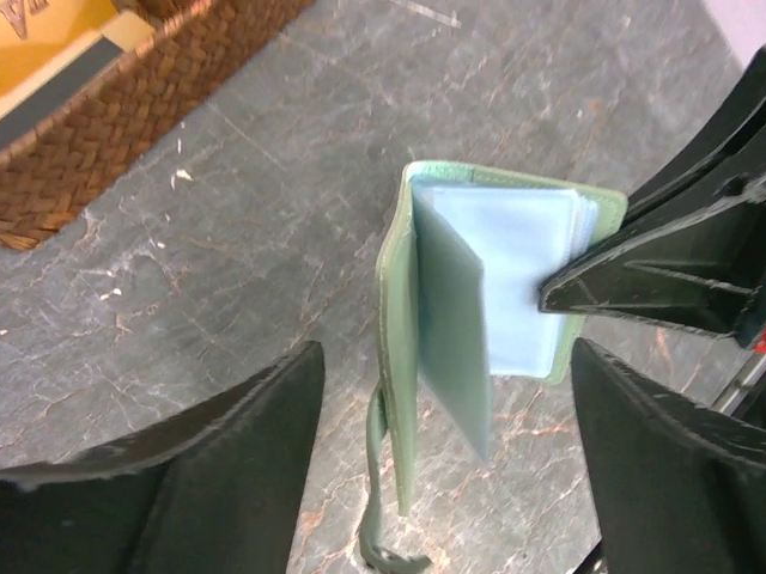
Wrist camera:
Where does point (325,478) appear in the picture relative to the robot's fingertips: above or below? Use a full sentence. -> Point (325,478) appears below the robot's fingertips in the picture.
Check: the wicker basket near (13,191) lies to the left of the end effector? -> yes
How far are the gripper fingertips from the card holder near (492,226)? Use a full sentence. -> Measured at the fingertips, my distance to the card holder near (492,226) is 5.9 cm.
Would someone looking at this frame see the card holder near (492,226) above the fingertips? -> Yes.
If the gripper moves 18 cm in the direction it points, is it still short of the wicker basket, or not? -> no
